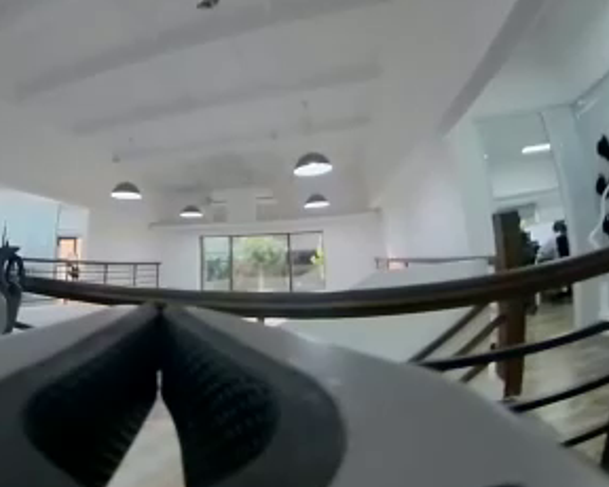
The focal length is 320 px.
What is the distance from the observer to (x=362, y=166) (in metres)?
7.45

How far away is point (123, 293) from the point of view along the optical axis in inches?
41.00

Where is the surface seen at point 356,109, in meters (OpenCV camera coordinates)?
(0.991, -2.212, 5.388)

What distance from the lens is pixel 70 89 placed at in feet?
11.24

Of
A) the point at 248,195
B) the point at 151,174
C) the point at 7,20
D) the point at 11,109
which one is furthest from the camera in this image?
the point at 248,195

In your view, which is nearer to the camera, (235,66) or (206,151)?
(235,66)

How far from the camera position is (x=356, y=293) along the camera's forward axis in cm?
101.1

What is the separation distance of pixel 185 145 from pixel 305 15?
12.452 ft

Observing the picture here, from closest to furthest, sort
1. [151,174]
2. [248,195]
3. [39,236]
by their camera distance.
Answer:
1. [39,236]
2. [151,174]
3. [248,195]

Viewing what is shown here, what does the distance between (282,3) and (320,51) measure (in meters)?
1.05

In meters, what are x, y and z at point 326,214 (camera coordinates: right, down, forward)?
(0.519, -0.648, 7.769)

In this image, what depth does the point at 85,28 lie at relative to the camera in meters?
2.43

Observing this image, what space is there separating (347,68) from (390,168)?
188.2cm

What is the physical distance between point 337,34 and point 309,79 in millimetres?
978

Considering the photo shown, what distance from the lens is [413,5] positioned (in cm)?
270.0

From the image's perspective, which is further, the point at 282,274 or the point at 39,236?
the point at 282,274

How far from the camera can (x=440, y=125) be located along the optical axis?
3.18 meters

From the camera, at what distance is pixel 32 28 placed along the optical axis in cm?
209.9

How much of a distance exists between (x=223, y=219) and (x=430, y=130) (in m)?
5.21

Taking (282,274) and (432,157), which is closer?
(432,157)

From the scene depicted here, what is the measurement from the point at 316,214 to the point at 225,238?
219.4cm

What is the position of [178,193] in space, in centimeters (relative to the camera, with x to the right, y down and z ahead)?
(-305.4, -115.6, 746.6)

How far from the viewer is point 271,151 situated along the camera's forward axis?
252.86 inches
